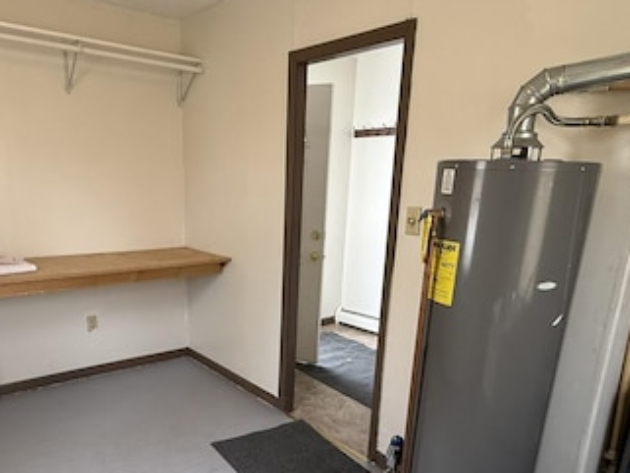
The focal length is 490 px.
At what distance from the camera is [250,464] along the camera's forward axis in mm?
2354

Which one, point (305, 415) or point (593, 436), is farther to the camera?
point (305, 415)

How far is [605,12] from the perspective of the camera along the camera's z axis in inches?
67.8

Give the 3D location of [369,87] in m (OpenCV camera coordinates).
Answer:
(0.46, -1.28, 4.87)

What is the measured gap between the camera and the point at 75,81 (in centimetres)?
322

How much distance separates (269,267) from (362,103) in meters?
2.47

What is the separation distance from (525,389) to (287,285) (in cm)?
162

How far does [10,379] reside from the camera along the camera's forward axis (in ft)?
9.80

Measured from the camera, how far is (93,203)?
3335 mm

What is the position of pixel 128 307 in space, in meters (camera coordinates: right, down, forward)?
(-1.41, 0.55, 3.53)

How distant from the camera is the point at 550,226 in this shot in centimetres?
147

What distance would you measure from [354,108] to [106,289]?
114 inches

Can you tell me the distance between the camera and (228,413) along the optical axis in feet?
9.54

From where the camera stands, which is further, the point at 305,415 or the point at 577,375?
the point at 305,415

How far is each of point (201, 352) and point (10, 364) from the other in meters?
1.33

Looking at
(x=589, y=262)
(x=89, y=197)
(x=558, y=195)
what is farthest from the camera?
(x=89, y=197)

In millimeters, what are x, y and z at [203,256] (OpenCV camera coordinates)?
(-806, 171, 3429)

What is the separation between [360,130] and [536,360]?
3665 millimetres

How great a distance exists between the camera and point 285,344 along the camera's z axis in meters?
2.94

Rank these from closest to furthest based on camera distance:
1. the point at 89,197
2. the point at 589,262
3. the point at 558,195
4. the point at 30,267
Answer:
the point at 558,195 → the point at 589,262 → the point at 30,267 → the point at 89,197

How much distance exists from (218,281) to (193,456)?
139 cm

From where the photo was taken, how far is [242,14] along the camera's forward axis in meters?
3.16
